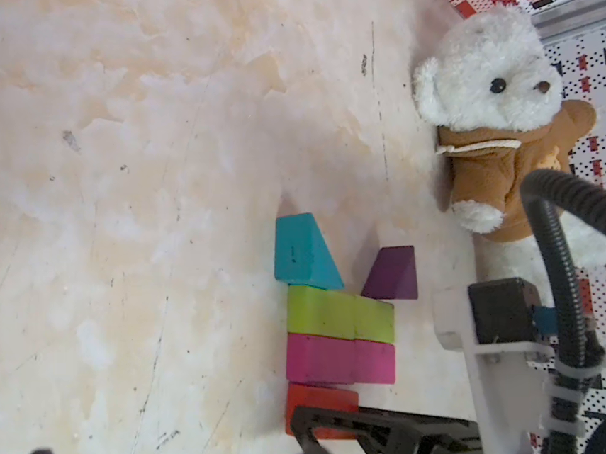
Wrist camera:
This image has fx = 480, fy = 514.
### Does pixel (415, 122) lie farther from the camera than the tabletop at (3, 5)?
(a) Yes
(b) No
a

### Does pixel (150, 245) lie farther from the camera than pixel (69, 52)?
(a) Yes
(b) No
a

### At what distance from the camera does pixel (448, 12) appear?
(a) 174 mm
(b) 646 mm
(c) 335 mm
b

